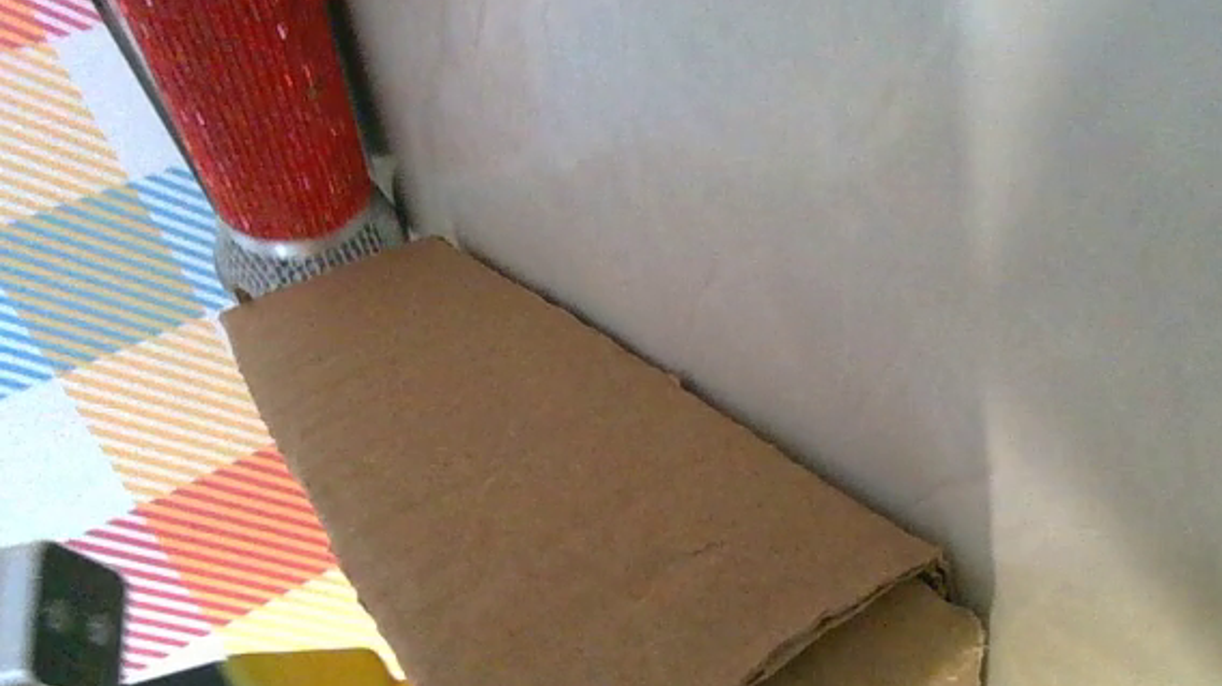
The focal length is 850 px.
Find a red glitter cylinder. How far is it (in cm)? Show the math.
Location: (237, 48)
Edges: (165, 102), (328, 19)
Apparent span = √((328 - 165)² + (102 - 19)²) = 183 px
Physical span ≈ 3.9 cm
Distance from the camera = focal length · physical span / apparent span = 850 · 3.9 / 183 = 18.1 cm
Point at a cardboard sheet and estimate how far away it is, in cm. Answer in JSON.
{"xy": [581, 553], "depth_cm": 10.2}
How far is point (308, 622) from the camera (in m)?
0.53
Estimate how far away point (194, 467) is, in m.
0.51
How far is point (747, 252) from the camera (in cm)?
9.6
